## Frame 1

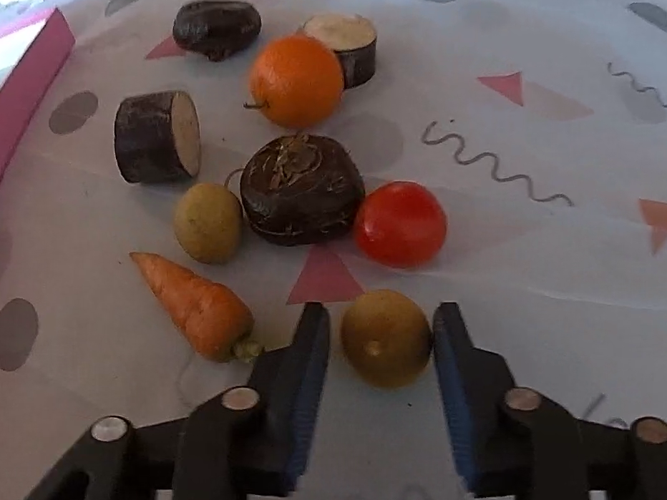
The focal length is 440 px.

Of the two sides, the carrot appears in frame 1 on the left.
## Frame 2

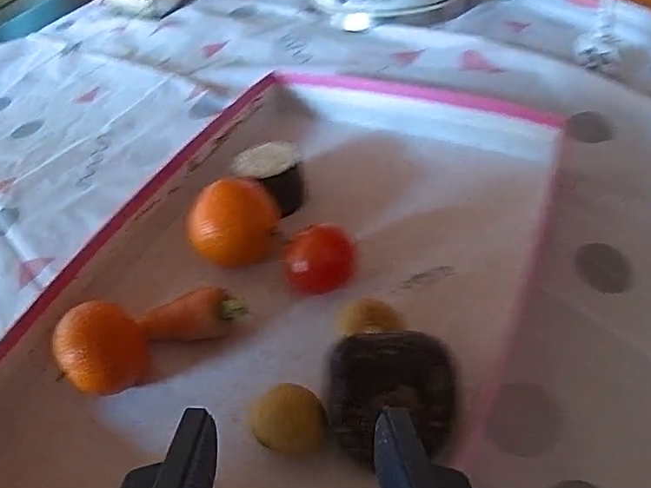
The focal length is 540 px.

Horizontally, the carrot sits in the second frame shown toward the left.
